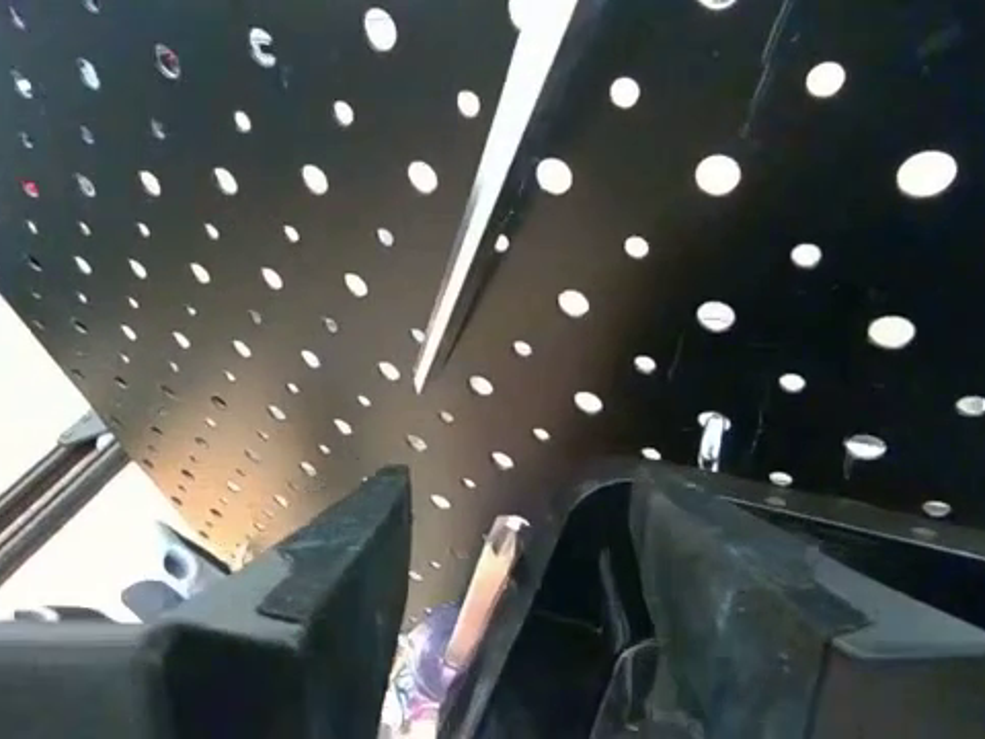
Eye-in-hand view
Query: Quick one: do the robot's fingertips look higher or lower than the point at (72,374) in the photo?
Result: Lower.
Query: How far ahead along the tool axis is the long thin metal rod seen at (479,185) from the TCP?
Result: 0.5 centimeters.
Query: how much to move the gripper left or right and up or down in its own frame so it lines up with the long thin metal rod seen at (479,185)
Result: 0.8 centimeters left, then 4.7 centimeters up.
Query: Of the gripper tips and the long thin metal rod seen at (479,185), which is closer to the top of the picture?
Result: The long thin metal rod seen at (479,185).
